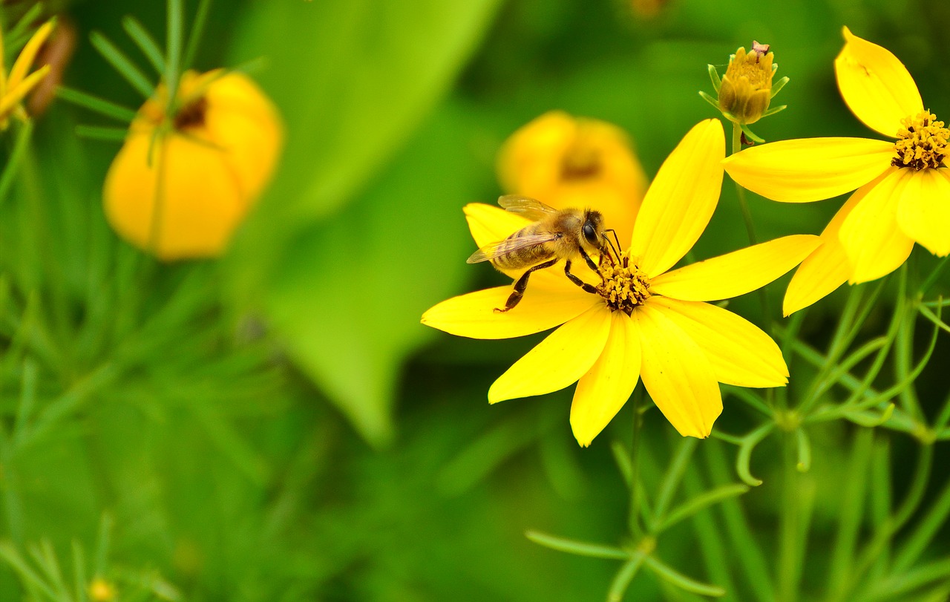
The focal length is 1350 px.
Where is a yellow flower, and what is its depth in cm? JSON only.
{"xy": [638, 308], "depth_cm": 15.1}
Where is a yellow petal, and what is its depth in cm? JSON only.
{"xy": [515, 320], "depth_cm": 14.8}
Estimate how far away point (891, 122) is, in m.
0.147
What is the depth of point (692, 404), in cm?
13.8
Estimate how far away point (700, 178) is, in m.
0.144
